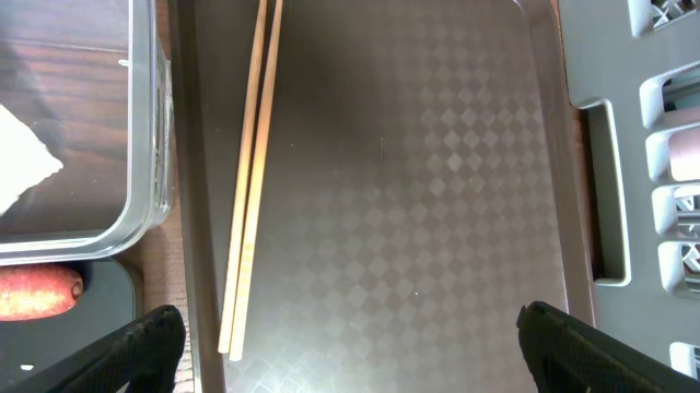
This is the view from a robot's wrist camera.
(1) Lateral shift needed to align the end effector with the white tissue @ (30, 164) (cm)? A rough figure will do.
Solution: left by 18 cm
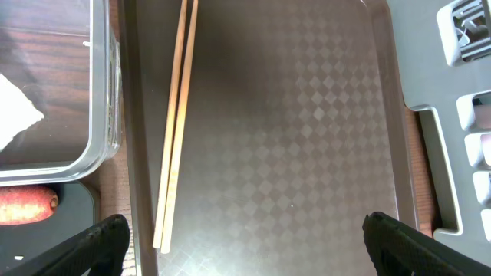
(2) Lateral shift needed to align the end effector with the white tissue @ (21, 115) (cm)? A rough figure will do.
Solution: left by 18 cm
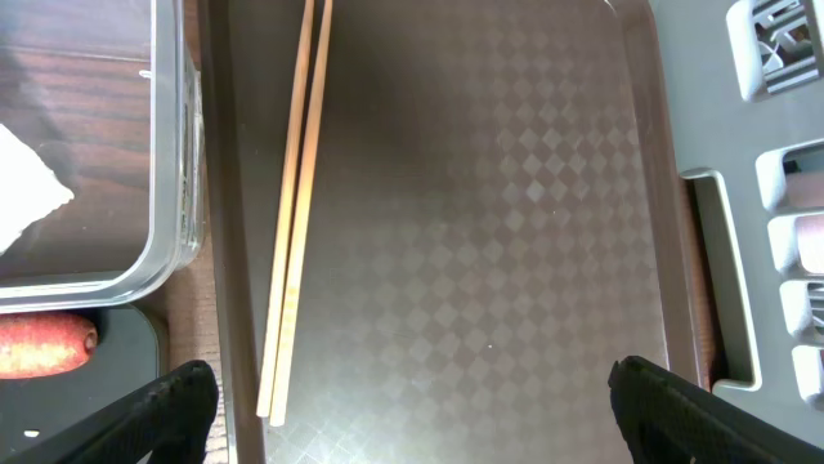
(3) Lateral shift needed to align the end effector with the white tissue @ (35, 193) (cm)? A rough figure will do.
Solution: left by 18 cm
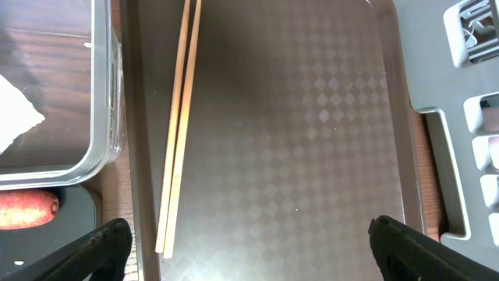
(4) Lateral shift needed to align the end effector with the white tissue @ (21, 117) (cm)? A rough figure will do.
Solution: left by 18 cm
